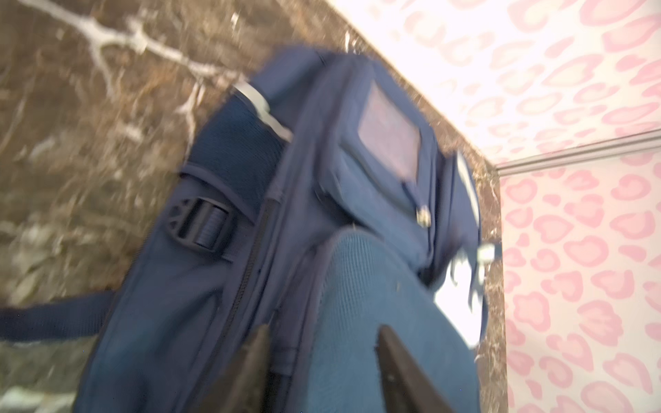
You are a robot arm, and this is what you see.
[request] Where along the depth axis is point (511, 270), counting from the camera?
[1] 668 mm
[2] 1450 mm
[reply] [1]
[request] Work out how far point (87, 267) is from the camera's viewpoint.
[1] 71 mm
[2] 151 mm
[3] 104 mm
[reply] [2]
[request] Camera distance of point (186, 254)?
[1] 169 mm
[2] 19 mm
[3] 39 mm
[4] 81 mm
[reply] [1]
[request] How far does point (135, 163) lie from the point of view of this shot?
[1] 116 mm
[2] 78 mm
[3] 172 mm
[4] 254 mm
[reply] [3]
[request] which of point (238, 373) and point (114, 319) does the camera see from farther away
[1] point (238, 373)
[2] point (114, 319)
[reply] [2]
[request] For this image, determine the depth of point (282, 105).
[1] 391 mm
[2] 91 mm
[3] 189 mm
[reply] [3]
